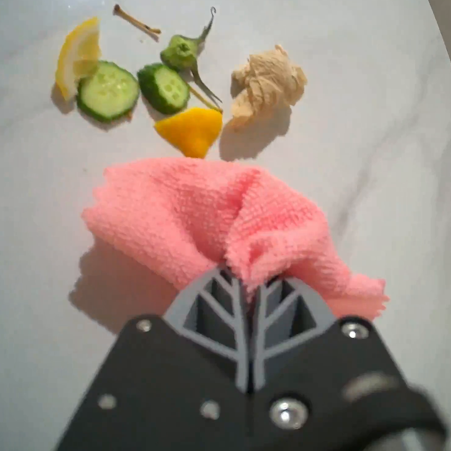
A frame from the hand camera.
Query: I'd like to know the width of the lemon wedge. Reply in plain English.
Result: The real width of the lemon wedge is roughly 17 mm.
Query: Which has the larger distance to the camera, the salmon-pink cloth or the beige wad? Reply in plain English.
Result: Comparing how far the salmon-pink cloth and the beige wad are from the camera, the farther is the beige wad.
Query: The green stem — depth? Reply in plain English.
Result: The camera is separated from the green stem by 161 mm.
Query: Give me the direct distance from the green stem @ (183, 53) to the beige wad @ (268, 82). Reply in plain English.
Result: Between the green stem and the beige wad, the distance is 51 mm.
